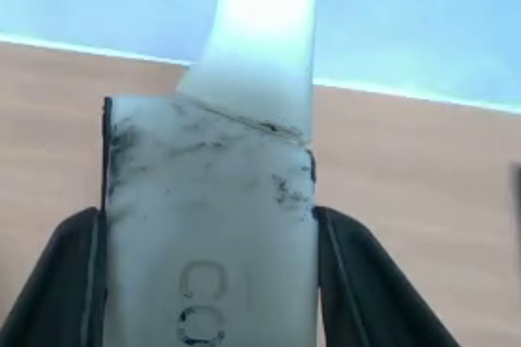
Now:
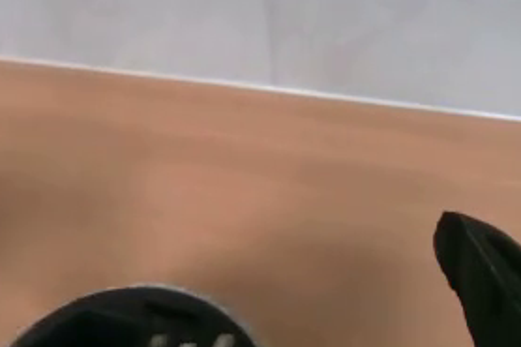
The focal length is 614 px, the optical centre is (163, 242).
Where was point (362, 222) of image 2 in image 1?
[79, 197]
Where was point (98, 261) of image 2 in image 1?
out of view
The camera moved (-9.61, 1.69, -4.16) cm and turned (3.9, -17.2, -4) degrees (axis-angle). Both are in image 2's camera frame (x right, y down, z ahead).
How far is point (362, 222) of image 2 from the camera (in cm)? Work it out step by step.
Match in image 1: (79, 197)
Lens distortion: small
With the camera's turn undone = (79, 197) rotated by (-3.9, 17.2, 4) degrees = (267, 240)
Disparity in x = 267 - 362 = -95 px
Pixels from centre = 267 - 163 = 104 px
Depth = (focal length * move right - pixels from centre * move ahead) / disparity = (614 * (-9.61) - 104 * (-4.16)) / (-95) = (-5900.54 - (-432.64)) / (-95) = -5467.9 / (-95) = 57.6 cm
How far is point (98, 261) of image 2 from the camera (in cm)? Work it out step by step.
Match in image 1: out of view, so can't triangulate
Depth: about 61.1 cm
